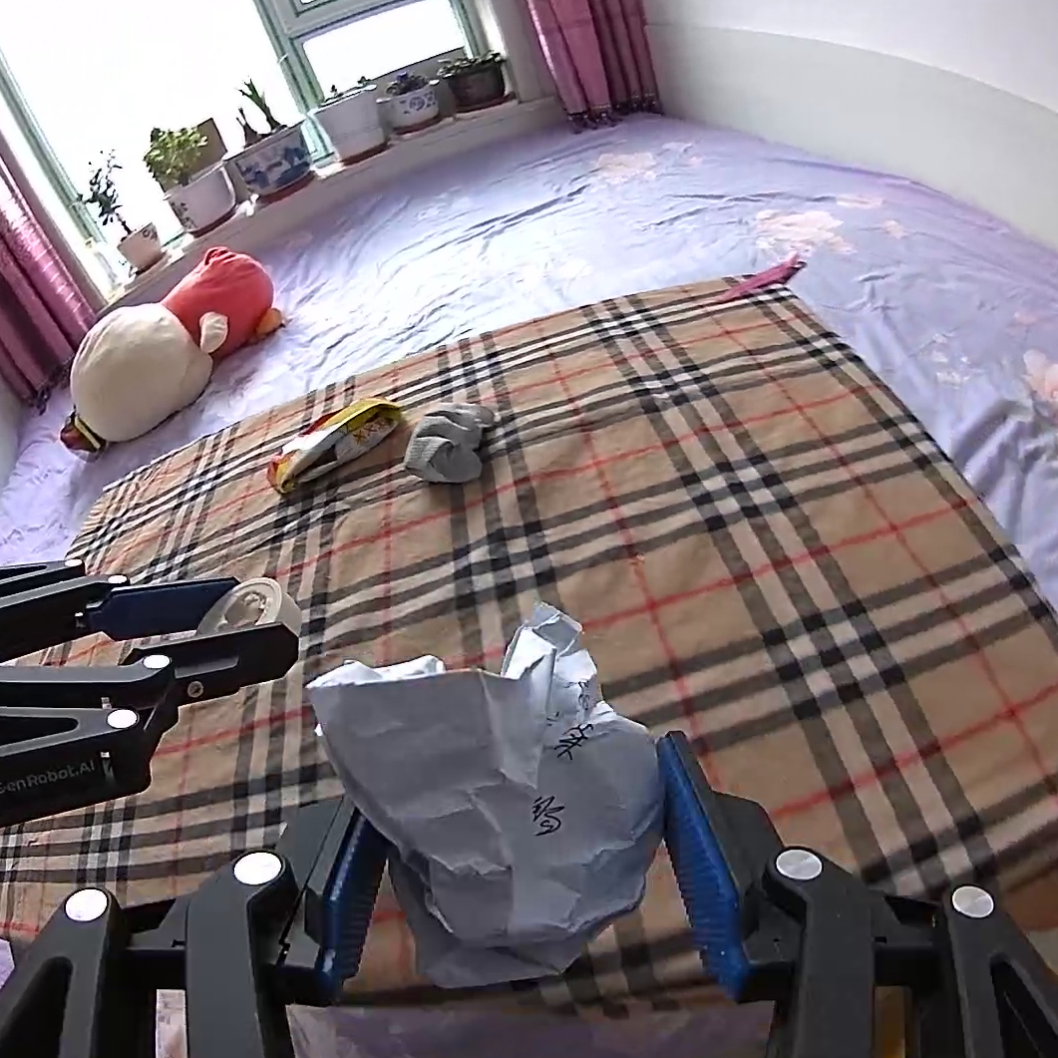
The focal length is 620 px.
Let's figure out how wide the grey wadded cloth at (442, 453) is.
32 mm
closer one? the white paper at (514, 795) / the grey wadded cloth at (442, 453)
The white paper
